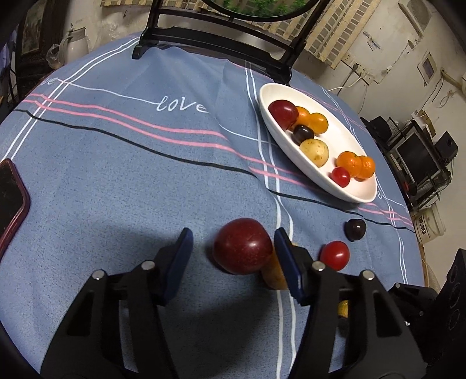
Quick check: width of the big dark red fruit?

3.7 centimeters

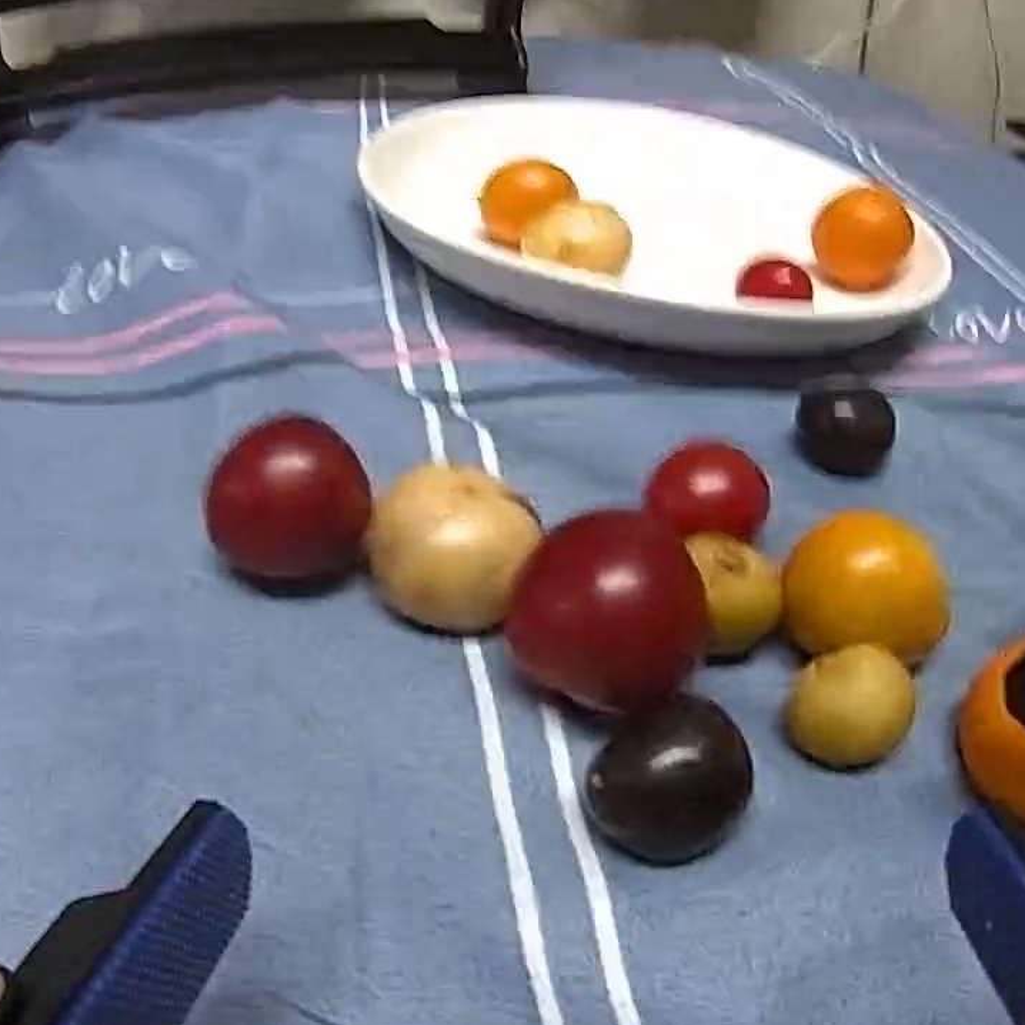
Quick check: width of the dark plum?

2.9 centimeters

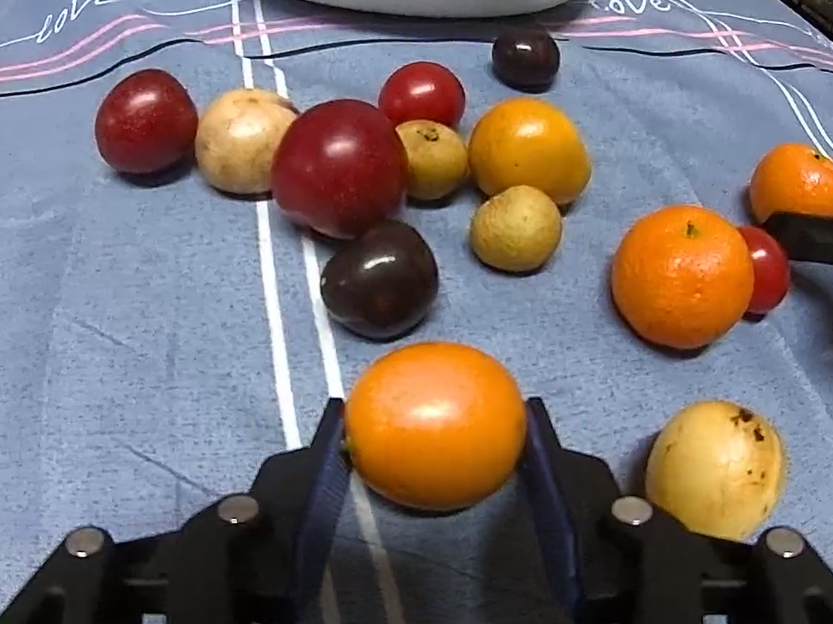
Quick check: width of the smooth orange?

3.7 centimeters

